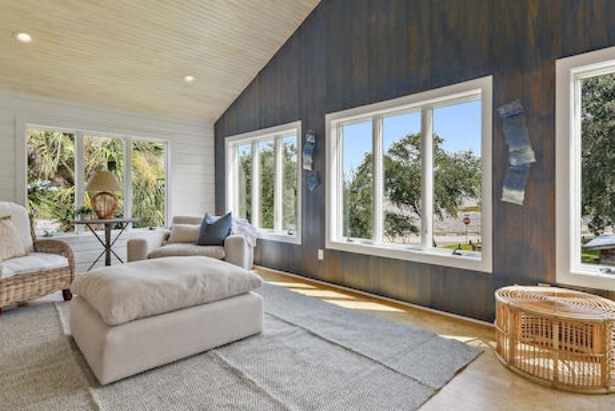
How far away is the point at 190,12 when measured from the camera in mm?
3999

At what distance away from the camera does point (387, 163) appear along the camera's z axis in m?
3.74

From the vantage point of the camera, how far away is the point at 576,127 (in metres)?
2.38

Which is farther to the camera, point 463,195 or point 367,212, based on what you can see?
point 367,212

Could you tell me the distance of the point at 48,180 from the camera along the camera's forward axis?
16.2 feet

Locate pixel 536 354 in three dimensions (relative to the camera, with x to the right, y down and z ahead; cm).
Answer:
(138, 89, 207)

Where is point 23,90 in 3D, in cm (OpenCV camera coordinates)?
(-338, -140, 457)

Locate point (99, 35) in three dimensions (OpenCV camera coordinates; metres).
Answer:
(-2.24, -1.86, 4.05)

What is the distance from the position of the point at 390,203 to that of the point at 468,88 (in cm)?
137

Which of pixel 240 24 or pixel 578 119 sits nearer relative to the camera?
pixel 578 119

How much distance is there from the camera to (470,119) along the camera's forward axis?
298 centimetres

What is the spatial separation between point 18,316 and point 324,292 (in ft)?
8.85

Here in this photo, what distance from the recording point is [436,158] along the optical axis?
330 centimetres

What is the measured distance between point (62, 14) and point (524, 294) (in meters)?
4.79

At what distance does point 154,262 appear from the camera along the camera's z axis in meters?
2.85

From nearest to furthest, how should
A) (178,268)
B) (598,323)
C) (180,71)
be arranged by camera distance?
(598,323) < (178,268) < (180,71)

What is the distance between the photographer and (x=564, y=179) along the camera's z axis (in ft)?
7.78

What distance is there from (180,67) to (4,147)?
7.28 feet

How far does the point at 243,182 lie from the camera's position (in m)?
5.81

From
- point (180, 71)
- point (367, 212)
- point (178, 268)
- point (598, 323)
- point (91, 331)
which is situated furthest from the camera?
point (180, 71)

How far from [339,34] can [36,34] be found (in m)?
3.14

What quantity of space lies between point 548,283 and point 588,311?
0.48 metres

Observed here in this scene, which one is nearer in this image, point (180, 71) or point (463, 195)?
point (463, 195)
